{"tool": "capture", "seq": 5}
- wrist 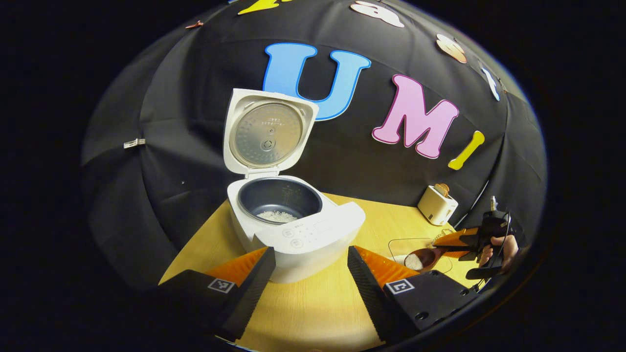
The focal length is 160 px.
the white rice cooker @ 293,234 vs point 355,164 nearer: white rice cooker @ 293,234
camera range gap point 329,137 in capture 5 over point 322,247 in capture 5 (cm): 31.7
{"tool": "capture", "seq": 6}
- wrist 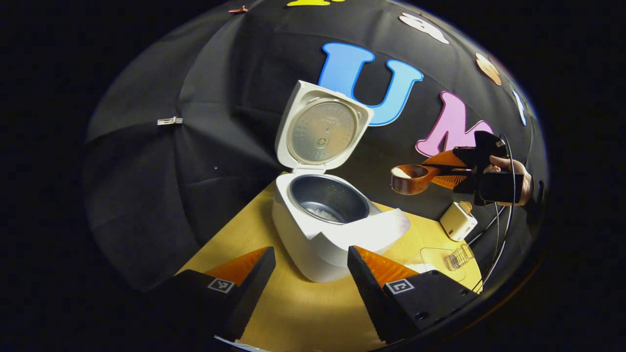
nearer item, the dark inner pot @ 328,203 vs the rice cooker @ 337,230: rice cooker
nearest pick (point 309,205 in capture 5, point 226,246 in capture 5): point 226,246 in capture 5
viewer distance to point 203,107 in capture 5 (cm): 42.1
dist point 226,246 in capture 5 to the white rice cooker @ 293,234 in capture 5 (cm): 24.7
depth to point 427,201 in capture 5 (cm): 68.2
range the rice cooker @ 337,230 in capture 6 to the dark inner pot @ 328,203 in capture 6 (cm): 28.5
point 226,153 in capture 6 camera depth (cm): 58.3
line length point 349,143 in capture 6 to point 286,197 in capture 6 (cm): 27.2
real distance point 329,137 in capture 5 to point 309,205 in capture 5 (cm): 26.9
